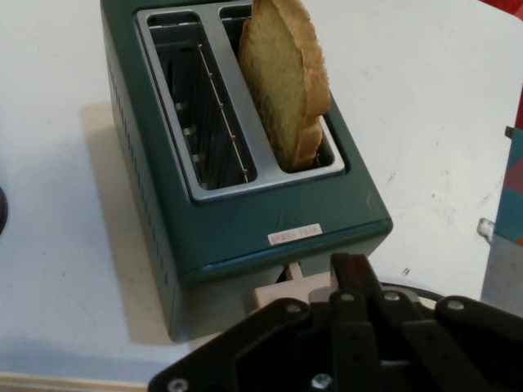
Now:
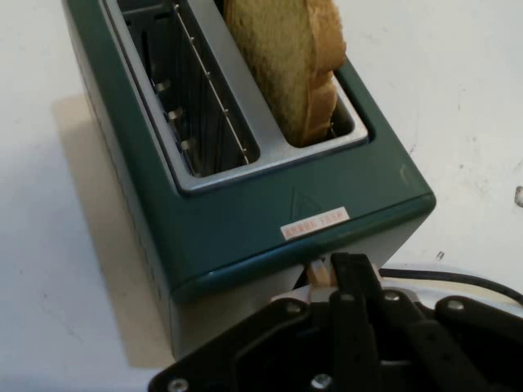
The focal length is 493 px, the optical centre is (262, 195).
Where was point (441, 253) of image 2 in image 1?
[407, 270]
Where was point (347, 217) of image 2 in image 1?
[321, 232]
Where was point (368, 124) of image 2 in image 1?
[346, 159]
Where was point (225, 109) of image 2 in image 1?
[233, 135]
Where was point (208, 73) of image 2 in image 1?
[221, 104]
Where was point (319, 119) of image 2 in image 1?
[306, 152]
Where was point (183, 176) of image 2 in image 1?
[195, 187]
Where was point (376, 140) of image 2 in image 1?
[350, 172]
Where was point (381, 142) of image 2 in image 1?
[354, 174]
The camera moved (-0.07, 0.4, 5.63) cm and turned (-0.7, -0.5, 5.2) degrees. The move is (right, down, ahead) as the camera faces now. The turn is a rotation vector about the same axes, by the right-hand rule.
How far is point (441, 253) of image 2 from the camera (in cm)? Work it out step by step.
In image 1: (407, 270)
Lens distortion: small
With the camera's turn undone = (407, 270) rotated by (0.7, 0.5, -5.2) degrees = (417, 250)
Parallax in x = 417 − 441 = -24 px
Pixels from centre = 417 − 262 = 155 px
Depth = (focal length × move right − pixels from centre × move ahead) / parallax = (493 × (-0.07) − 155 × 5.63) / (-24) = (-34.51 − 872.65) / (-24) = -907.16 / (-24) = 37.8 cm
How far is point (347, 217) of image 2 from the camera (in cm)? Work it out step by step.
In image 1: (321, 232)
Lens distortion: small
With the camera's turn undone = (321, 232) rotated by (0.7, 0.5, -5.2) degrees = (328, 220)
Parallax in x = 328 − 347 = -19 px
Pixels from centre = 328 − 262 = 66 px
Depth = (focal length × move right − pixels from centre × move ahead) / parallax = (493 × (-0.07) − 66 × 5.63) / (-19) = (-34.51 − 371.58) / (-19) = -406.09 / (-19) = 21.4 cm
